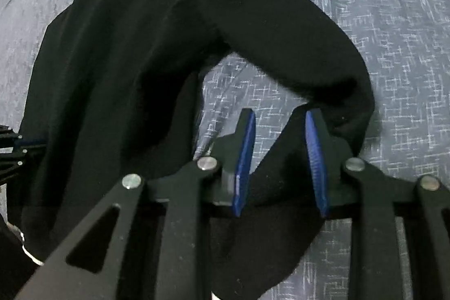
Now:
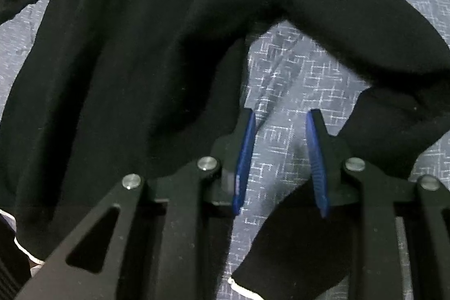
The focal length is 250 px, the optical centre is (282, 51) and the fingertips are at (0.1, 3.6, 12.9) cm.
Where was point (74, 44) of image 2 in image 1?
[68, 85]
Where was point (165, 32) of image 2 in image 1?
[136, 71]
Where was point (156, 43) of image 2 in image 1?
[128, 81]
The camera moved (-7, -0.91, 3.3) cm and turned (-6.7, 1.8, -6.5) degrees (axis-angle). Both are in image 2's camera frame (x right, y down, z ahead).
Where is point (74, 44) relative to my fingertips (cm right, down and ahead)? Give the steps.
In image 1: (68, 85)
Lens distortion: too large to triangulate
Depth by eye ≈ 21.6 cm
Right of the camera ≈ -24.2 cm
Down from the camera ≈ -0.9 cm
From the fingertips = (right, down, depth) - fingertips = (-24.2, -0.9, 21.6) - (0.1, 3.6, 12.9) = (-24.3, -4.5, 8.7) cm
If I closed now, would that point be between the fingertips? no
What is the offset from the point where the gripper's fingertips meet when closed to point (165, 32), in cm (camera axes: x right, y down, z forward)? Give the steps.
In image 1: (136, 71)
Lens distortion: too large to triangulate
Depth by eye ≈ 23.4 cm
Right of the camera ≈ -11.9 cm
Down from the camera ≈ -1.9 cm
From the fingertips = (right, down, depth) - fingertips = (-11.9, -1.9, 23.4) - (0.1, 3.6, 12.9) = (-12.0, -5.5, 10.5) cm
If I closed now, would that point be between the fingertips? no
